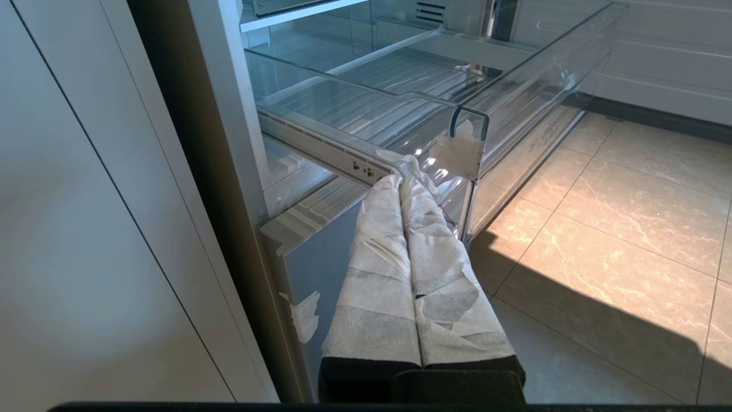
**Question:** I want to know how far point (x=509, y=294) is from the camera. Answer in m.
**Answer:** 1.342 m

**Question:** Say the depth of point (x=140, y=293). Answer in m.
**Answer:** 0.376 m

**Question:** Checking: how far is point (x=693, y=362) from my camera right now, in m?
**Answer:** 1.144 m

**Question:** For this photo, is point (x=34, y=82) or point (x=534, y=385) closer to the camera?
**Answer:** Point (x=34, y=82)

**Question:** What distance is point (x=74, y=40) from the camera at, in m?
**Answer:** 0.251 m

**Question:** Would point (x=701, y=160) be more than 1 m from the camera in this shot?
**Answer:** Yes

